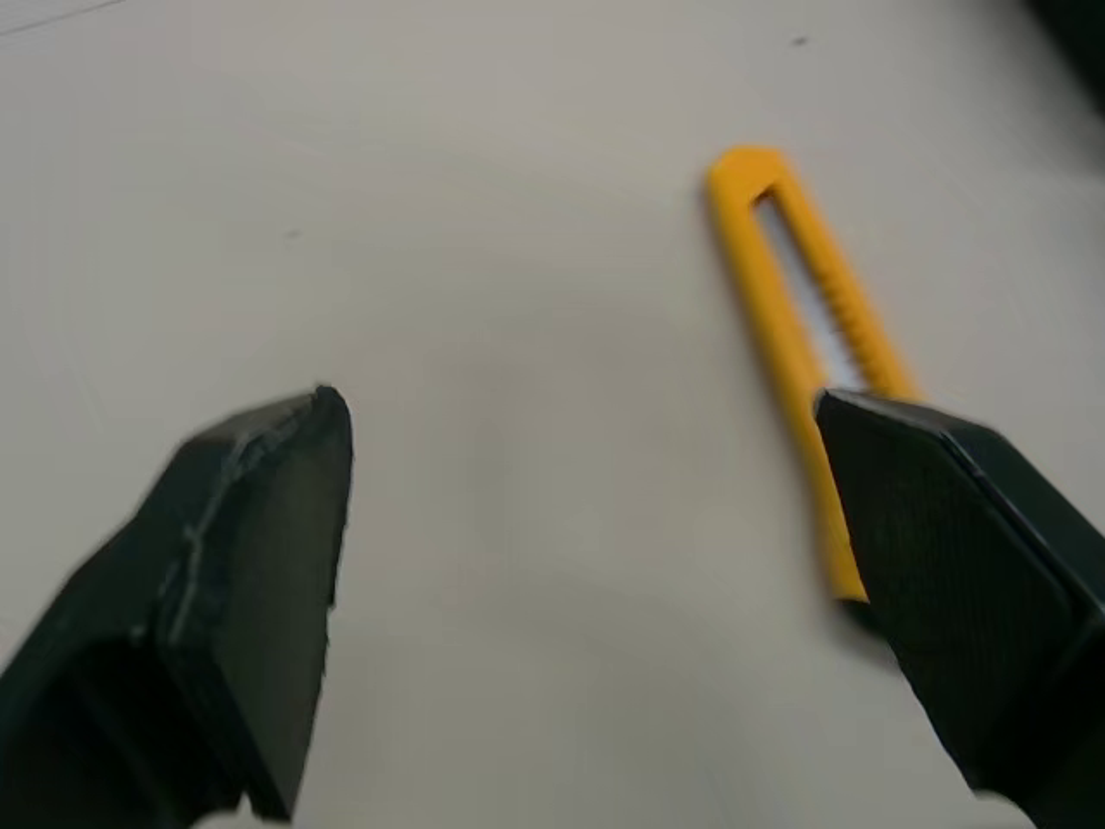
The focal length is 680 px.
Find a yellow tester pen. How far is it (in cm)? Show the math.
Position in the image: (815, 323)
Endpoints: (777, 391), (894, 354)
Size in the image = sqrt((894 - 777)^2 + (391 - 354)^2) = 123 px
True size: about 2.9 cm
Depth = focal length * true size / size in the image = 680 * 2.9 / 123 = 16.0 cm
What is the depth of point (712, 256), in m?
0.184
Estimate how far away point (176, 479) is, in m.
0.063
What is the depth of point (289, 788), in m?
0.068
